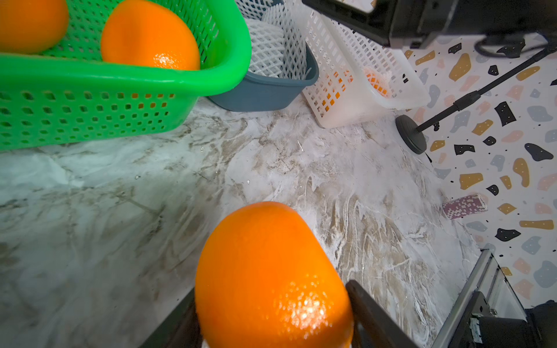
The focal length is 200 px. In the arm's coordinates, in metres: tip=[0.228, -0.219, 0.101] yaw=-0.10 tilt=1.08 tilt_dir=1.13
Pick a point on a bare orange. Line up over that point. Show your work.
Bare orange: pixel (271, 264)
Where the gripper would land: (275, 291)
Gap right in the image ~ -0.018 m
Gap up in the image ~ 0.007 m
Image right, in the arm's axes = (cos(yaw), sin(yaw)) = (cos(-0.10), sin(-0.10)) = (0.995, -0.100)
Image up, in the arm's axes = (-sin(yaw), cos(yaw)) = (0.100, 0.995)
Move = gap right * image right + gap up * image up = -0.018 * (0.995, -0.100) + 0.007 * (0.100, 0.995) = (-0.017, 0.009) m
Goal = tip + move = (0.228, -0.219) + (-0.017, 0.009) = (0.211, -0.210) m
Length of the move = sqrt((-0.017)**2 + 0.009**2) = 0.019 m
Lined up before the move (within 0.02 m)? 0.019 < 0.02, so yes
